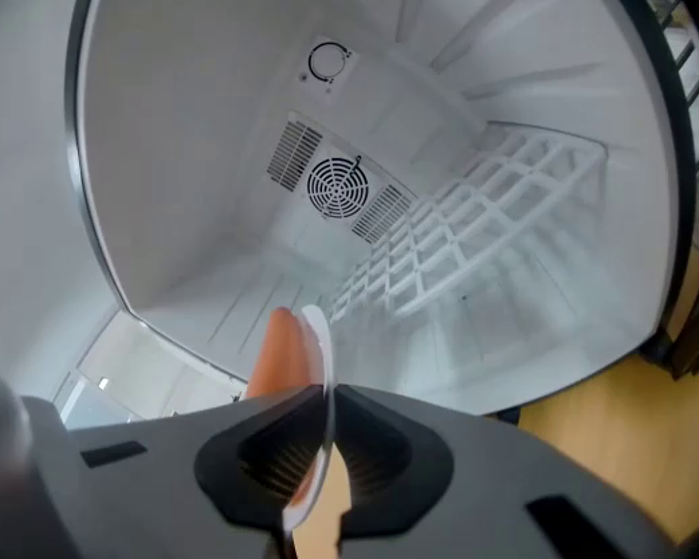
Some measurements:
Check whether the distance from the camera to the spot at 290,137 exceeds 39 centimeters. Nope.
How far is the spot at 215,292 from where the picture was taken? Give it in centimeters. The spot at 215,292 sits about 24.9 centimeters away.
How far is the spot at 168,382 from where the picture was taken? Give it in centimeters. The spot at 168,382 sits about 265.2 centimeters away.
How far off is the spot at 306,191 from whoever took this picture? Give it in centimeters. 26.1 centimeters.
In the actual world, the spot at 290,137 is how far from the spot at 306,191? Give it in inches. It's about 2.8 inches.
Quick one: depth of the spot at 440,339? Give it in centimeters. The camera is 30.7 centimeters from the spot at 440,339.
